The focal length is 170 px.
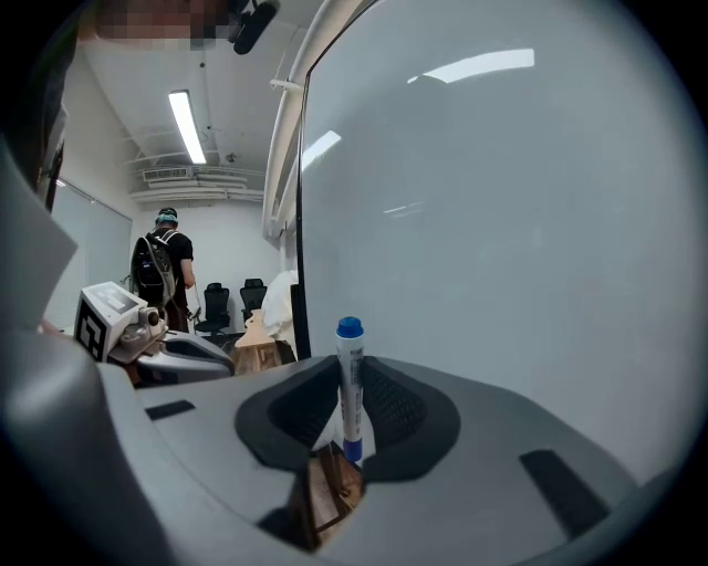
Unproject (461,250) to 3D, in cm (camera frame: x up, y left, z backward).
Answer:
(1.7, -6.5, -9.1)

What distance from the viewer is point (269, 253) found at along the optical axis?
2.967 m

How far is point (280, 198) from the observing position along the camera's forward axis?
6.229 feet

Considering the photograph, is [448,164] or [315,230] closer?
[448,164]

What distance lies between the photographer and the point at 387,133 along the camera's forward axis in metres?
0.123

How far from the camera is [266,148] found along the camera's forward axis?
197.4cm

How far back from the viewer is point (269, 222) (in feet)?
7.517

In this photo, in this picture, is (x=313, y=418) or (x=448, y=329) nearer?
(x=313, y=418)

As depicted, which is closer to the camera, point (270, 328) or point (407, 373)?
point (407, 373)

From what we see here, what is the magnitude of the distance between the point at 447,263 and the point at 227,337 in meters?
3.588

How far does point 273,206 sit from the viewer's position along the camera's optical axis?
5.917 feet

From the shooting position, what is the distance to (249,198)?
2576 mm

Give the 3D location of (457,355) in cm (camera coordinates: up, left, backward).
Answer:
(-5.1, -6.7, -9.4)

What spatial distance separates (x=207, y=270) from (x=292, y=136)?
2834 mm

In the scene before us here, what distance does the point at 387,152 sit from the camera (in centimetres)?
12.6

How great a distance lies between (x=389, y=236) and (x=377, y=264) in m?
0.027

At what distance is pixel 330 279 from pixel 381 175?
0.132m

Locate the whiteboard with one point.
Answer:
(509, 222)
